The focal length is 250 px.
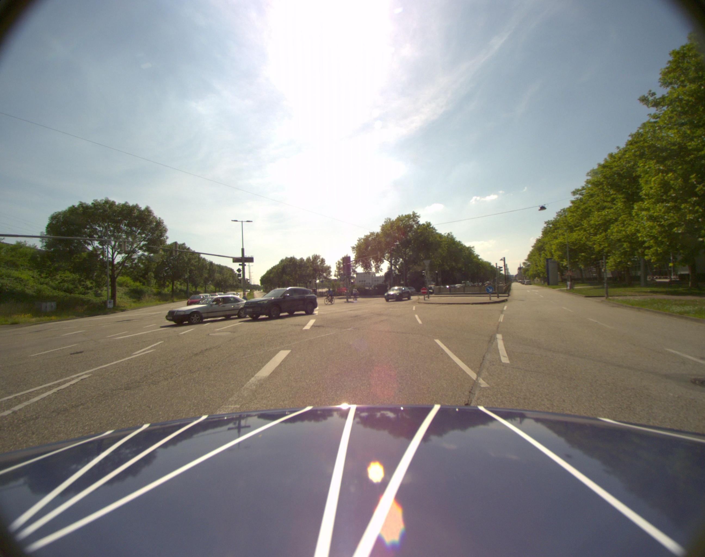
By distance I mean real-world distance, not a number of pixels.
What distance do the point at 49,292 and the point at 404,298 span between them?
41.0 m

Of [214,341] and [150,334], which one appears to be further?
[150,334]

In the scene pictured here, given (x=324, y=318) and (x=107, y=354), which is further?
(x=324, y=318)

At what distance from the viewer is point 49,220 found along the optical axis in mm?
26398

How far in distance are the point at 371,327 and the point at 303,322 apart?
3.49 m

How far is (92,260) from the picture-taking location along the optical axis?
91.6ft

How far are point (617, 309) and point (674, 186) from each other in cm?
712

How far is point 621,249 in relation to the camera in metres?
25.0

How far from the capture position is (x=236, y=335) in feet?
28.2

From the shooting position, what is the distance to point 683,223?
1353 centimetres

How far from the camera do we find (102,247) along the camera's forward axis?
32061mm

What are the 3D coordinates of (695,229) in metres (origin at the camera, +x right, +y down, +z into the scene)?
(17.91, -2.72, 12.97)

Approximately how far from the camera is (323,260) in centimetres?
5797

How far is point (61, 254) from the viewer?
2748 centimetres

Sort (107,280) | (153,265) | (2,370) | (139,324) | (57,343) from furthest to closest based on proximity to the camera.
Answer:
(153,265) → (107,280) → (139,324) → (57,343) → (2,370)

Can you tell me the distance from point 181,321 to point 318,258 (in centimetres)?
4695

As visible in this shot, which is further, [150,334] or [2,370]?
[150,334]

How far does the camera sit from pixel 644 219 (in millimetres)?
16371

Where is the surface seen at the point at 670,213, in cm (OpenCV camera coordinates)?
(1788, -383, 1396)

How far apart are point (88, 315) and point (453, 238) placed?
81.2m

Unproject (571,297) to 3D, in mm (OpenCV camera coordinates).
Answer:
(22436, 1669, 25488)

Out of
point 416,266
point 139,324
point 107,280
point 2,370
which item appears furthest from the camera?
point 416,266

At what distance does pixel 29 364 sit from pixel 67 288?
3767 cm
